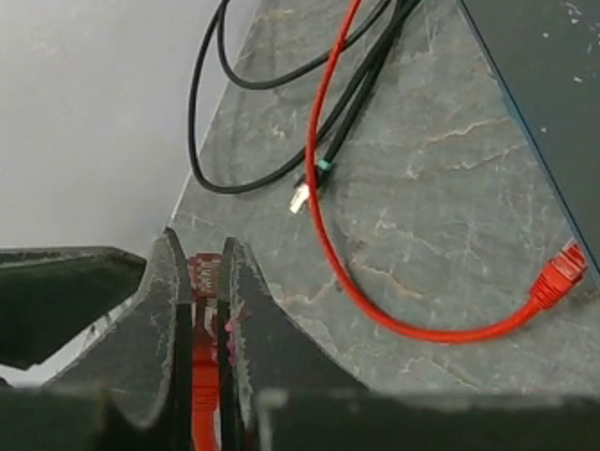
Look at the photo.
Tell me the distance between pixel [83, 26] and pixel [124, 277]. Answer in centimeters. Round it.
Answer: Around 57 cm.
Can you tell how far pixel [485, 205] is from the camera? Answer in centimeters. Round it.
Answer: It's about 38 cm away.
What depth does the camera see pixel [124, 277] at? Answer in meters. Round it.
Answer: It's roughly 0.17 m from the lens.
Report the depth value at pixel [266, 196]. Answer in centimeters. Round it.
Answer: Roughly 56 cm from the viewpoint.
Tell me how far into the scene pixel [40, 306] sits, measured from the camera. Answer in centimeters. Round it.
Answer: The camera is 18 cm from pixel [40, 306].
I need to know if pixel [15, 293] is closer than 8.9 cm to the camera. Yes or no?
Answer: no
